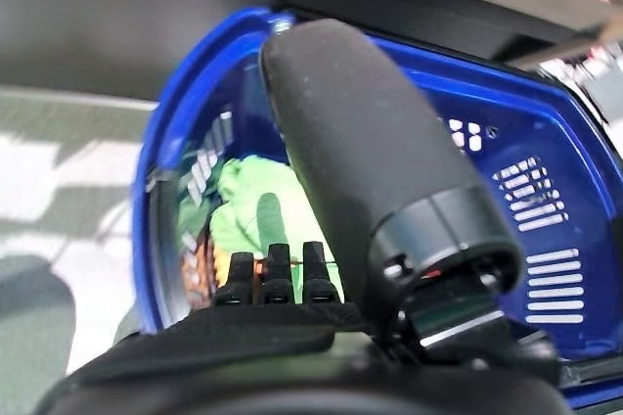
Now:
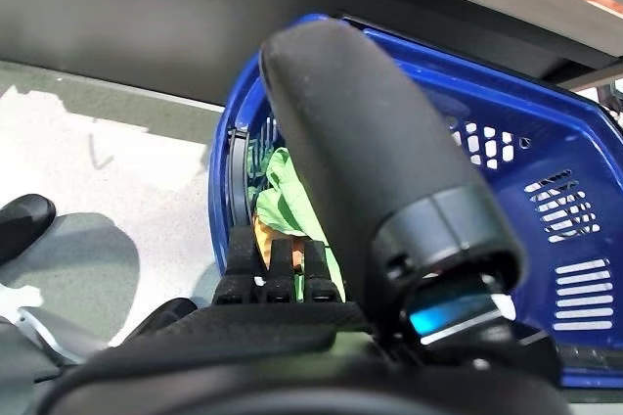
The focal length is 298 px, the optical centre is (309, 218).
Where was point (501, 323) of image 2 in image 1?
on the gripper
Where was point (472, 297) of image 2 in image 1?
on the gripper
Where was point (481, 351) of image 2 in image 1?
on the gripper
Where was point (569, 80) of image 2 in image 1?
[527, 56]
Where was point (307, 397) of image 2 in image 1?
on the gripper
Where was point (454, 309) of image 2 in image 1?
on the gripper
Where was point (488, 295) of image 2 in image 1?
on the gripper
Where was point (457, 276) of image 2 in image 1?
on the gripper
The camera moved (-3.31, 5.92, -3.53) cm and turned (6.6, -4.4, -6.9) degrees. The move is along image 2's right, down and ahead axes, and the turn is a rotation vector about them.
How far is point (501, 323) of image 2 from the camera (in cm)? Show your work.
Match in image 1: it moves with the camera, so can't triangulate
Depth ≈ 5.6 cm
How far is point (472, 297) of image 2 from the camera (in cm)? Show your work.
Match in image 1: it moves with the camera, so can't triangulate
Depth ≈ 5.8 cm
